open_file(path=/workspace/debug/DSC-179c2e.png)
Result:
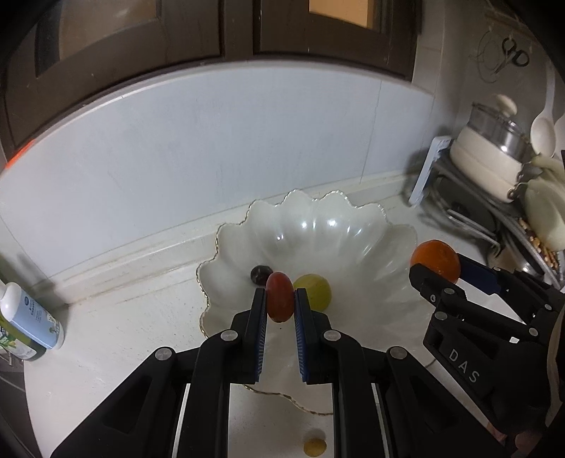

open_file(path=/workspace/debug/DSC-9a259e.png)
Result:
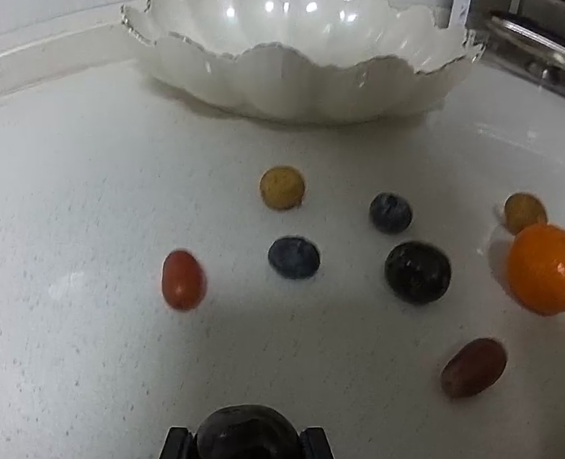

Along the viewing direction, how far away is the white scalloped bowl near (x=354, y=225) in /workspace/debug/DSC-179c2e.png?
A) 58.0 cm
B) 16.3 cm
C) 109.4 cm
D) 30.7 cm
D)

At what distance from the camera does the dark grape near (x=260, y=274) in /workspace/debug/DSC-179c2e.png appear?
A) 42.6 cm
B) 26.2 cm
B)

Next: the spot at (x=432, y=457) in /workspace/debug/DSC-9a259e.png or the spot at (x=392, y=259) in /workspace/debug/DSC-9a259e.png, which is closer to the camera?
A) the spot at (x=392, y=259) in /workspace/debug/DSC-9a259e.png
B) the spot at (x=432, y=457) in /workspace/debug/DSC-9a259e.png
B)

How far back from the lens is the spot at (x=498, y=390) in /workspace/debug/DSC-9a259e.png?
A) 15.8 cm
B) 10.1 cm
A)

